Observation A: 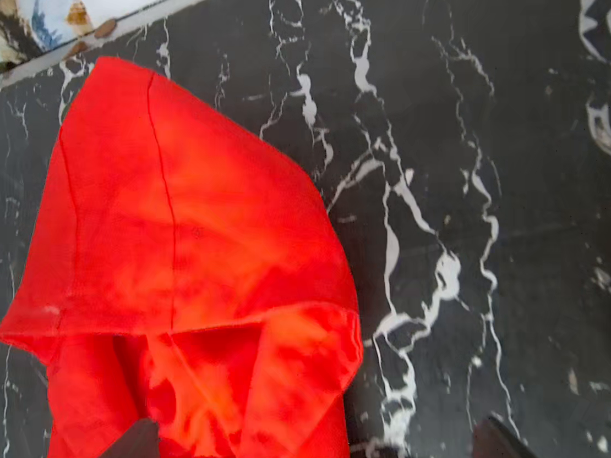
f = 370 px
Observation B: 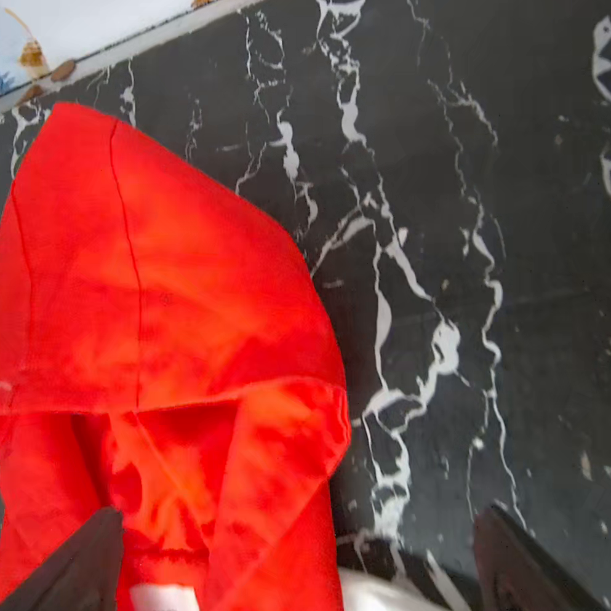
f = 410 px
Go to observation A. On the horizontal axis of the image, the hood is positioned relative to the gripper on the left.
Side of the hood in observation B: left.
